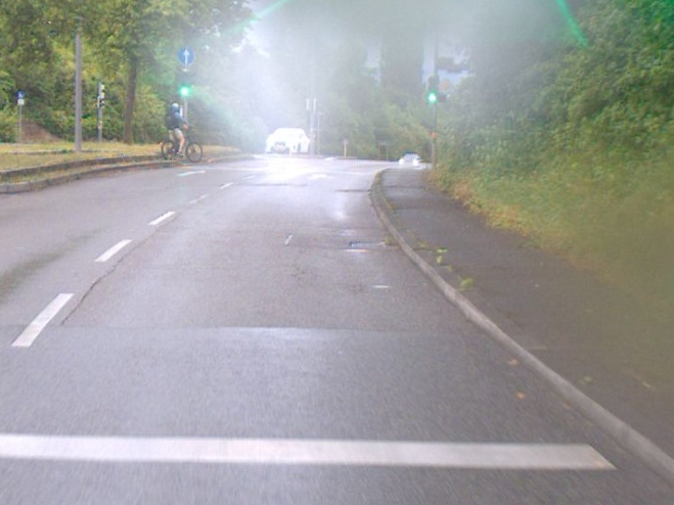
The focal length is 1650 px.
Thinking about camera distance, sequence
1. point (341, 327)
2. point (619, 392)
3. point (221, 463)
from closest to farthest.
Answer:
1. point (221, 463)
2. point (619, 392)
3. point (341, 327)

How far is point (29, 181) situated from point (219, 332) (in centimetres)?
1996

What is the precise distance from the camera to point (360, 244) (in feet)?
65.9

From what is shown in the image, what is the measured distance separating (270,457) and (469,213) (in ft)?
55.3

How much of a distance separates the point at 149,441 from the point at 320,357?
9.87ft

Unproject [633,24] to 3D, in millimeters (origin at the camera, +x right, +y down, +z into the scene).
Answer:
(3202, -2366, 18009)

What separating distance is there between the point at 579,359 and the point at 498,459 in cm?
232

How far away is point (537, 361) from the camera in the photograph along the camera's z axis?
34.6ft

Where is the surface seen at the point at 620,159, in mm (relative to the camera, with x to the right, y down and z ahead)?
(3233, -1022, 19214)

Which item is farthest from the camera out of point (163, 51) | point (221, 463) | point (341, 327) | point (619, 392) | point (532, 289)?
point (163, 51)

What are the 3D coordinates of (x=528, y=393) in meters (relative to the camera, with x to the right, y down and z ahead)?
(1.06, 0.74, 9.44)

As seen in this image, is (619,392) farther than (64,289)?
No

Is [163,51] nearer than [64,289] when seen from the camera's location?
No

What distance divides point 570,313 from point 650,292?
1.59 meters

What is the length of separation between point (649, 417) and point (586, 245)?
27.8 ft

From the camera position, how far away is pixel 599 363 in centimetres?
976

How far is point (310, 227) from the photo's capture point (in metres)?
22.6

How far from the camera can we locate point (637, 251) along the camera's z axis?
1450 centimetres

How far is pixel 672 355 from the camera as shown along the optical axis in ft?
33.1

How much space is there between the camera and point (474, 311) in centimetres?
1287

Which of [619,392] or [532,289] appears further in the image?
[532,289]

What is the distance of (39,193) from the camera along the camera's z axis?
1196 inches

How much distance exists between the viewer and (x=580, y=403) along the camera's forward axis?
9.04 metres
